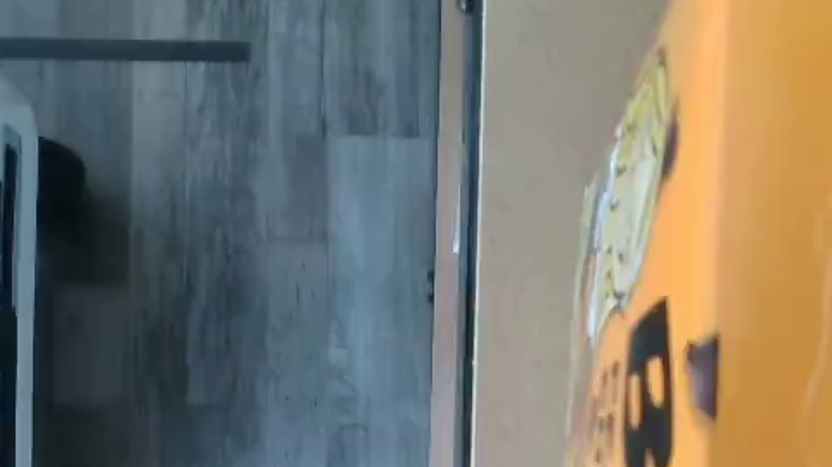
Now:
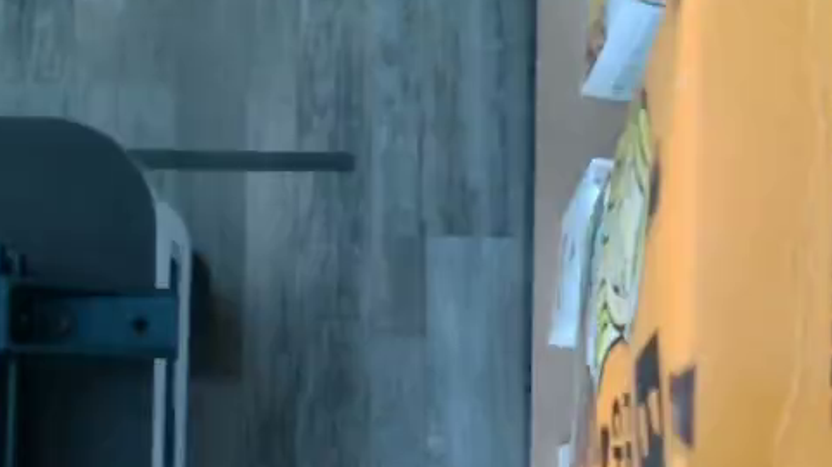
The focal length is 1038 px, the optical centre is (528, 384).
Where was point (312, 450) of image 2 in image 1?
[204, 363]
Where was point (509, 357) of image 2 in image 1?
[416, 267]
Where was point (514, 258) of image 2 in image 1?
[423, 161]
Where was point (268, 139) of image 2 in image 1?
[157, 26]
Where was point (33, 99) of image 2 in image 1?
out of view
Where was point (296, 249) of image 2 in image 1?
[186, 147]
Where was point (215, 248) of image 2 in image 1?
[97, 144]
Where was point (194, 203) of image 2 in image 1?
[75, 94]
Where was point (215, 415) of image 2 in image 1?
[100, 324]
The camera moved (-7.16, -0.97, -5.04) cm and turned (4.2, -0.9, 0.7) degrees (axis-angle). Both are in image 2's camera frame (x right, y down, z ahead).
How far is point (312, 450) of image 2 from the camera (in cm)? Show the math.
In image 1: (204, 363)
Lens distortion: small
With the camera's turn undone = (204, 363) rotated by (-4.2, 0.9, -0.7) degrees = (222, 443)
Parallax in x = 222 - 312 = -90 px
Pixels from centre = 222 - 528 = -306 px
Depth = (focal length * move right - pixels from centre * move ahead) / parallax = (1038 * (-7.16) - (-306) * (-5.04)) / (-90) = (-7432.08 - 1542.24) / (-90) = -8974.32 / (-90) = 99.7 cm
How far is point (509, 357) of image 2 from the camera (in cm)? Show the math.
In image 1: (416, 267)
Lens distortion: small
With the camera's turn undone = (416, 267) rotated by (-4.2, 0.9, -0.7) degrees = (432, 345)
Parallax in x = 432 - 509 = -77 px
Pixels from centre = 432 - 528 = -96 px
Depth = (focal length * move right - pixels from centre * move ahead) / parallax = (1038 * (-7.16) - (-96) * (-5.04)) / (-77) = (-7432.08 - 483.84) / (-77) = -7915.92 / (-77) = 102.8 cm
